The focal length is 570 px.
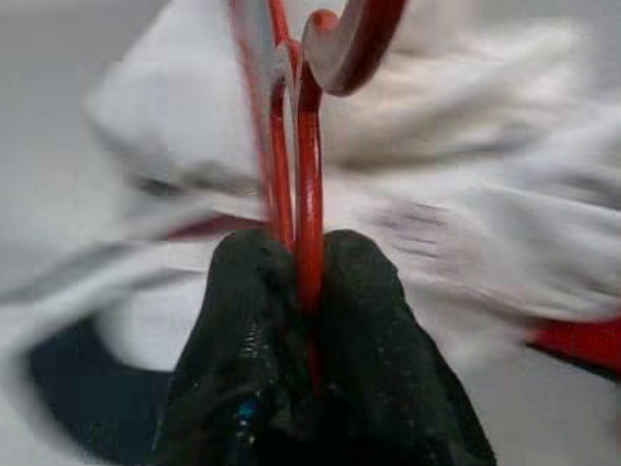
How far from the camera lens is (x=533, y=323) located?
7.50 inches

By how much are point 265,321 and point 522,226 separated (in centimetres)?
13.9

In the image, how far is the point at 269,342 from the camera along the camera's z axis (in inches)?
2.56

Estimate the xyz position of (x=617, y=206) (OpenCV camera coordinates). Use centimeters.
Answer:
(9.1, -0.8, 18.0)

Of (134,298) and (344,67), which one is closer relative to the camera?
(344,67)

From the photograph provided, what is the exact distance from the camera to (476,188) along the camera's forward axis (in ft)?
0.66

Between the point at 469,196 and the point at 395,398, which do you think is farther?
the point at 469,196

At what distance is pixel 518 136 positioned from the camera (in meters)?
0.24

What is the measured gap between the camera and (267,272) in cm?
7.7

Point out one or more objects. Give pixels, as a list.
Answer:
- red hanger [291, 119]

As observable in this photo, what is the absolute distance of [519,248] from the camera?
0.18 metres

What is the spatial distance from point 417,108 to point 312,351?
6.89 inches

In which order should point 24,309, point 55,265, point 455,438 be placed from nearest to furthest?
1. point 455,438
2. point 24,309
3. point 55,265

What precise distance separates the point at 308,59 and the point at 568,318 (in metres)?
0.15

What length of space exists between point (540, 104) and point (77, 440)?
0.21 meters

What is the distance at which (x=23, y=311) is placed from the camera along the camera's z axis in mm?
166

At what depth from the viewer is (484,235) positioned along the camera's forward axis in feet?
0.62

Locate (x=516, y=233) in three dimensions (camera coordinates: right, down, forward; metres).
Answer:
(0.064, 0.000, 0.186)
